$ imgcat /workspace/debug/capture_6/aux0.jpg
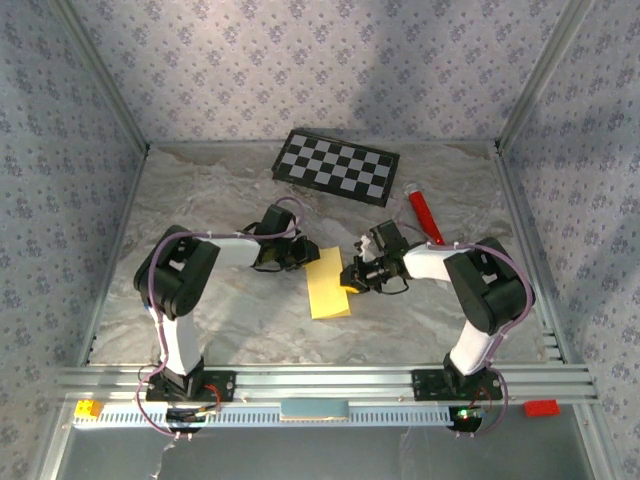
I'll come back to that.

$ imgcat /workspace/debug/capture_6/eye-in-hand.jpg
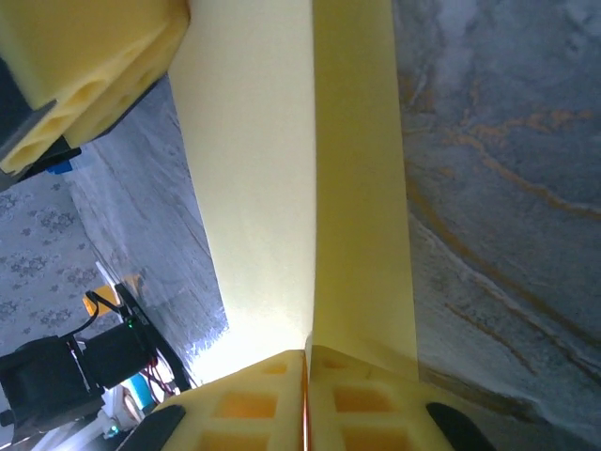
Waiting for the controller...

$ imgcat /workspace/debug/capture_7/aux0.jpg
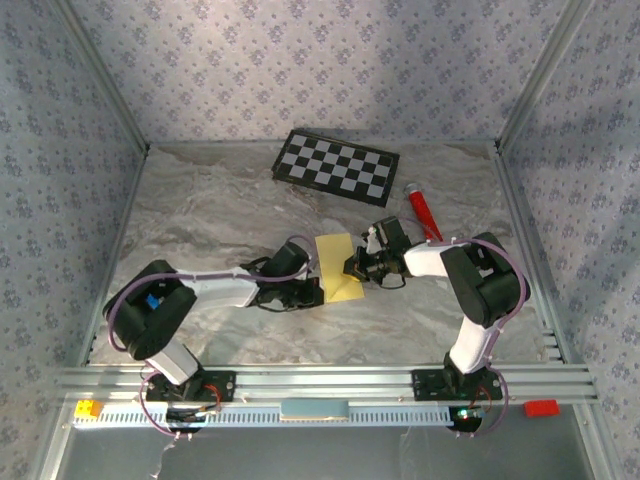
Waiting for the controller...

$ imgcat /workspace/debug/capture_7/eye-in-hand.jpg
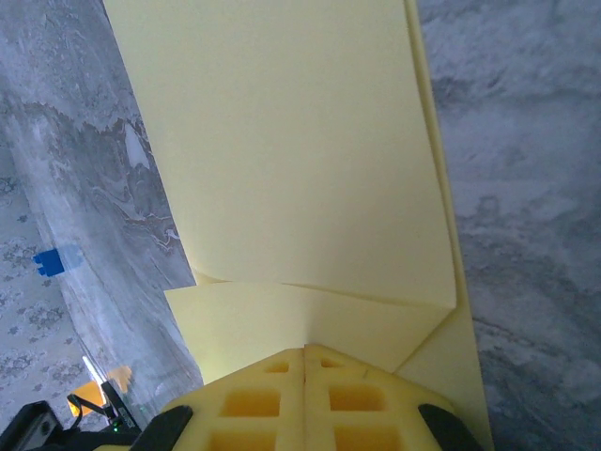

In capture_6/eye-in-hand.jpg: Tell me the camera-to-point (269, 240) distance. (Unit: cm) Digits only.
11.6
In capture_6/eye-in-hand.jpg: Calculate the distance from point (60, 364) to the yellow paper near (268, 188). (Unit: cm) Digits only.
39.1
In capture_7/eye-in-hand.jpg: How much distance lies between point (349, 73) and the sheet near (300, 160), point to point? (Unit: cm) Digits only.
2.0
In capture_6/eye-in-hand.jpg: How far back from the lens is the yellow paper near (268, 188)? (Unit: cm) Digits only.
10.5
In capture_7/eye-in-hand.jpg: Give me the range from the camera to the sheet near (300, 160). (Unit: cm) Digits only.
7.4
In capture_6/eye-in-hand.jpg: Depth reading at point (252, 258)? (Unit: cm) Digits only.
13.3
